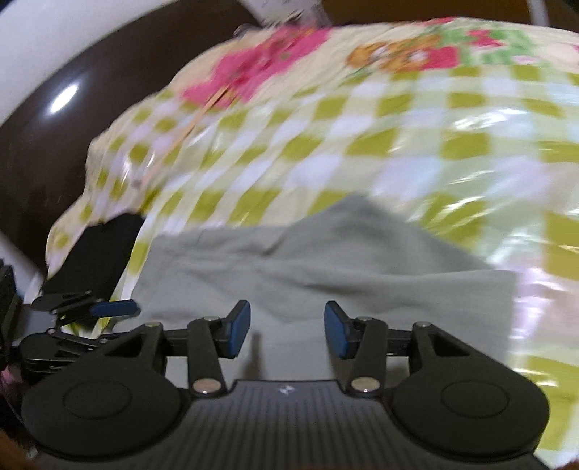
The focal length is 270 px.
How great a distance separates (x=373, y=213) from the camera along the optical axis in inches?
7.77

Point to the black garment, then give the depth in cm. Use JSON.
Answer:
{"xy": [97, 249], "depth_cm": 45.3}

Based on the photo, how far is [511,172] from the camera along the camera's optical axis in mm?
164

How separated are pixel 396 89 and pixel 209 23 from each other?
1.16 meters

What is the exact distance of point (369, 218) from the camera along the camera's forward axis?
19.7cm

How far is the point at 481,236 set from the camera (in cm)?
15.7

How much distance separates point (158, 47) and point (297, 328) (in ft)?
4.07

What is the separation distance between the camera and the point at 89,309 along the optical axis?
245mm

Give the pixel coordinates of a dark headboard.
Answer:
(43, 137)

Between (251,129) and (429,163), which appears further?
(251,129)

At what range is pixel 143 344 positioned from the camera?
0.07 metres

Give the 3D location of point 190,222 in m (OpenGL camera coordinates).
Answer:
(-0.137, 0.028, -0.374)

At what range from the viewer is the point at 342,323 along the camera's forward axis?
107mm

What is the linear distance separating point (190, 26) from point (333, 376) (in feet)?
4.65

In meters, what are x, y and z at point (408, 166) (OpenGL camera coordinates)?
(0.118, 0.074, -0.234)

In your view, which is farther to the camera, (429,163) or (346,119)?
(346,119)

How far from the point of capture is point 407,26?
67.2 centimetres

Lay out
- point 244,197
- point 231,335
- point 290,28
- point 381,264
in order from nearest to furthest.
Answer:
point 231,335 < point 381,264 < point 244,197 < point 290,28

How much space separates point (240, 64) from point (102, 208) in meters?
0.65
